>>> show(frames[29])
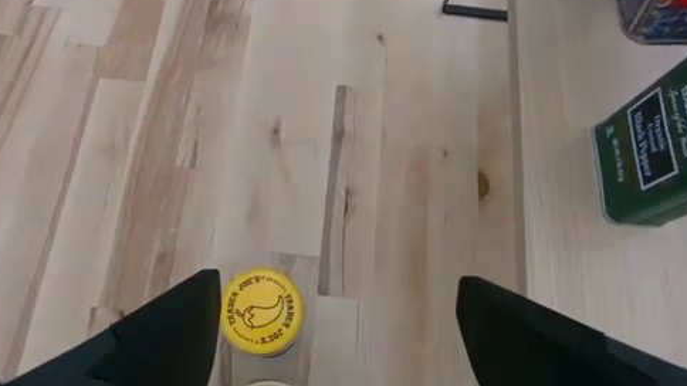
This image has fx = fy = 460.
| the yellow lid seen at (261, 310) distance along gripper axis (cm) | 12.9 |
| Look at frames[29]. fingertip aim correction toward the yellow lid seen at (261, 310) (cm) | 3.2 to the left, 8.6 down |
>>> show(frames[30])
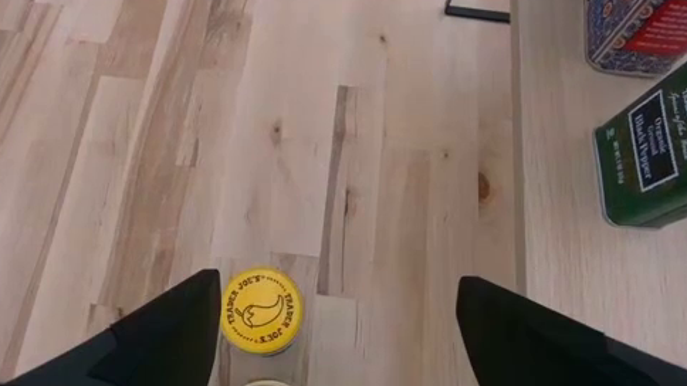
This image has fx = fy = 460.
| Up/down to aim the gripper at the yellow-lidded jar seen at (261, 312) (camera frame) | down |
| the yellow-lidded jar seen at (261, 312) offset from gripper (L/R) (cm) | 3.2 to the left |
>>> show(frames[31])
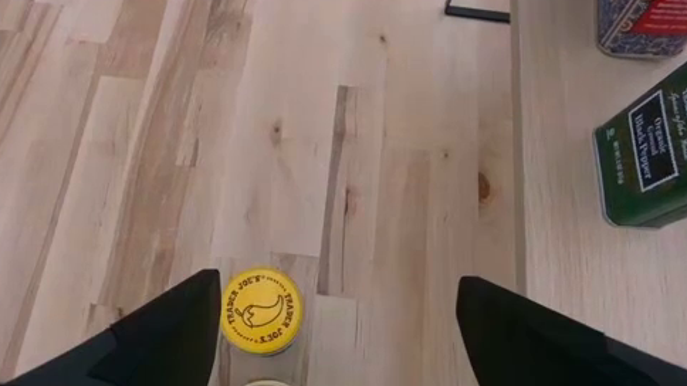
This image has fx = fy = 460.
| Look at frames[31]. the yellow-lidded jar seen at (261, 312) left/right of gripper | left |
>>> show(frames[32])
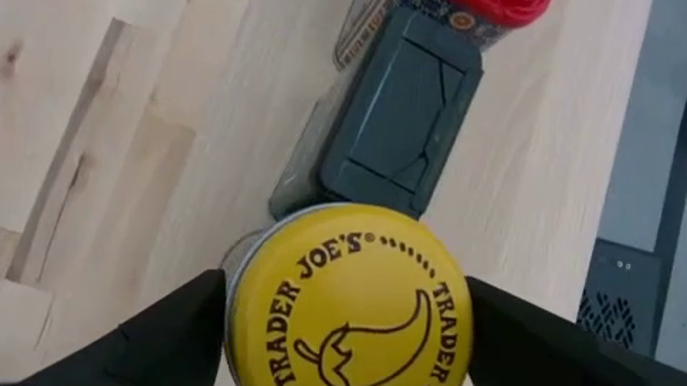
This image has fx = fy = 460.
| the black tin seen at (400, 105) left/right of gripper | right |
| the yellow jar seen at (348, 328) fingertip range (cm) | 2.4 |
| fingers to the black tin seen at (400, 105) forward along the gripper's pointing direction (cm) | 2.9 |
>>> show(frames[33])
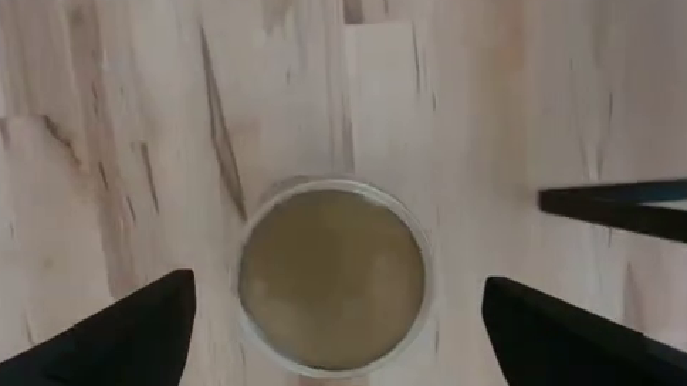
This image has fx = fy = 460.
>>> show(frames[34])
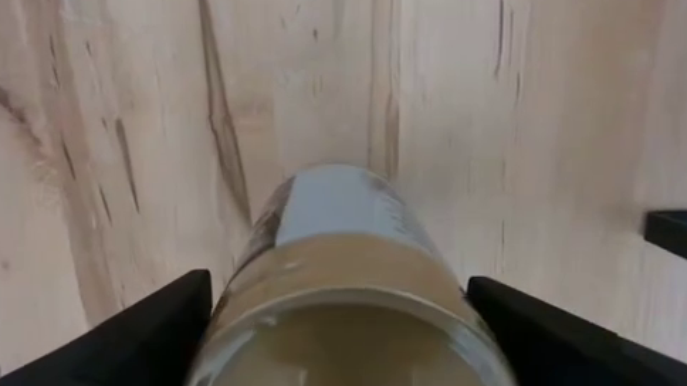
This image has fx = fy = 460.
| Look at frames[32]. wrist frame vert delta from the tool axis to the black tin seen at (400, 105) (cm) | 4.0 up |
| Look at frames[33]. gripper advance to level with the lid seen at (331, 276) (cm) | 2.1 |
